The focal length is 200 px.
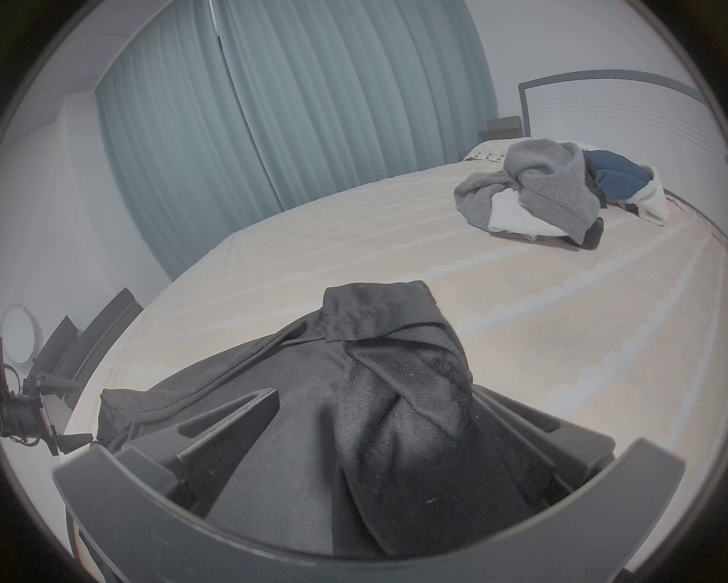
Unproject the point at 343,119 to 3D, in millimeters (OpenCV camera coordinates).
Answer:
(-126, -1082, 985)

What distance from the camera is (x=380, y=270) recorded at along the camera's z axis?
231 mm

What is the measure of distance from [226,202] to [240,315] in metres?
1.514

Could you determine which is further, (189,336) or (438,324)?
(189,336)

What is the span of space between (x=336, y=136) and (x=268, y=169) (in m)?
0.510

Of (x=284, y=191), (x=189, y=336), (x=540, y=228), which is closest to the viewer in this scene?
(x=540, y=228)

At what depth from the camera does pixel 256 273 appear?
0.350 meters

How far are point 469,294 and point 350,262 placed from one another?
16.0 centimetres

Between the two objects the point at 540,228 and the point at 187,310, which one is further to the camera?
the point at 187,310

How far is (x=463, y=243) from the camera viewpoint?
0.227 meters

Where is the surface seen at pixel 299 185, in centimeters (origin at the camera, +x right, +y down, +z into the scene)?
(-44.4, -73.8, 122.6)

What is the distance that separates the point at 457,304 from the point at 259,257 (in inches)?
17.14

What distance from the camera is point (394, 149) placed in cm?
111.0

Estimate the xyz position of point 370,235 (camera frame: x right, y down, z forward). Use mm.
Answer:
(12, -97, 329)

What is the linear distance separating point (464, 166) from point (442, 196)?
566mm

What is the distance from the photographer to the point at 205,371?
6.27 inches

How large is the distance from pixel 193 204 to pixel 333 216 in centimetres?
155.9

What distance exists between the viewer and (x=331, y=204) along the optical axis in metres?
0.727

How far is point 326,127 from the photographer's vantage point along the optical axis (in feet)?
3.315

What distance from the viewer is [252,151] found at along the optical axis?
1050mm

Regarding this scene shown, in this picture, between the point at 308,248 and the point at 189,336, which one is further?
the point at 308,248

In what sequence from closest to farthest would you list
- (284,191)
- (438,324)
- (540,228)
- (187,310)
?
(438,324) → (540,228) → (187,310) → (284,191)

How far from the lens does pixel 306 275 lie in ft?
0.900
